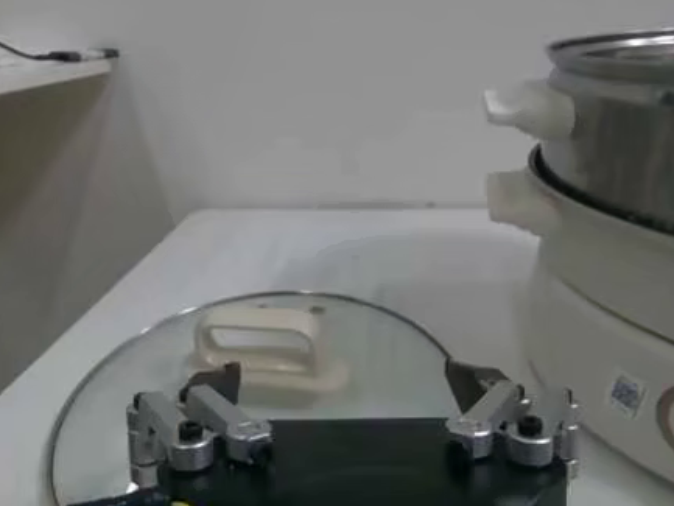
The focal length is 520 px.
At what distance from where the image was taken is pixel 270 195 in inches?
27.81

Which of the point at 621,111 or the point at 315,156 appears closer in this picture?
the point at 621,111

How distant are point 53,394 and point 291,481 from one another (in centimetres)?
30.8

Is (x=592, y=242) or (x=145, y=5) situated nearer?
(x=592, y=242)

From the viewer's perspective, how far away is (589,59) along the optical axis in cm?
26.6

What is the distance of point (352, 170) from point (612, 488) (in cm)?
47.7

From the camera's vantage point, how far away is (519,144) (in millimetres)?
639

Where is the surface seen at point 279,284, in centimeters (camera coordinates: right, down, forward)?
(-5.8, 3.1, 51.4)

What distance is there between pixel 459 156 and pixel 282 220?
239 mm

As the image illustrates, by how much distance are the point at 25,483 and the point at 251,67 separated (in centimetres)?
51.1

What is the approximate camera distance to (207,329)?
344 millimetres

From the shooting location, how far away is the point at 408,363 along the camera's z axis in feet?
1.280

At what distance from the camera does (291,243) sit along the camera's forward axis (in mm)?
603

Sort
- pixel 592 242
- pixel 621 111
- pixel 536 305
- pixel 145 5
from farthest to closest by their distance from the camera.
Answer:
pixel 145 5 > pixel 536 305 > pixel 592 242 > pixel 621 111

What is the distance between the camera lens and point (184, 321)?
0.453 meters

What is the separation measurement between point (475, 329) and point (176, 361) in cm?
24.4

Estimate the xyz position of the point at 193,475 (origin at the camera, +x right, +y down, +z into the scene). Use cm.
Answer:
(-4.2, 6.5, 14.7)

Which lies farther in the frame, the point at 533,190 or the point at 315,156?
the point at 315,156

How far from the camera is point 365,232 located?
2.044 ft

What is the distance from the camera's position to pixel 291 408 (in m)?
0.349

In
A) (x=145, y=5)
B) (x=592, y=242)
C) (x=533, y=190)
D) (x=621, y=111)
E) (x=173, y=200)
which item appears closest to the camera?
(x=621, y=111)

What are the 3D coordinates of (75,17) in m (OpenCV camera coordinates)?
(-0.337, -0.302, 0.643)

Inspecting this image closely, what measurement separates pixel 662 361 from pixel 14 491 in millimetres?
364
